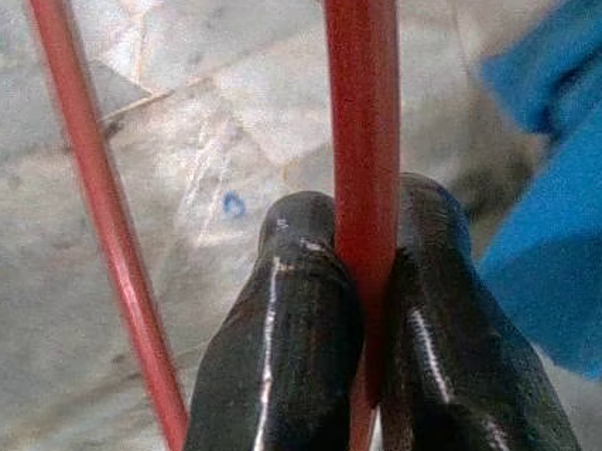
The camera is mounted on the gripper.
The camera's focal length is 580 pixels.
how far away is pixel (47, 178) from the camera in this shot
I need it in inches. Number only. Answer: 28.9
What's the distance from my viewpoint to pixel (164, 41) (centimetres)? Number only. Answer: 73.3
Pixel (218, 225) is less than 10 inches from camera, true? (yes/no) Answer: No.
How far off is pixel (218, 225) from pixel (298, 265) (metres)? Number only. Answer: 0.645
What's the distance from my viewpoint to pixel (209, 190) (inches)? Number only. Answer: 28.0
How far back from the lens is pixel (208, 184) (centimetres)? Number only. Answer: 71.1
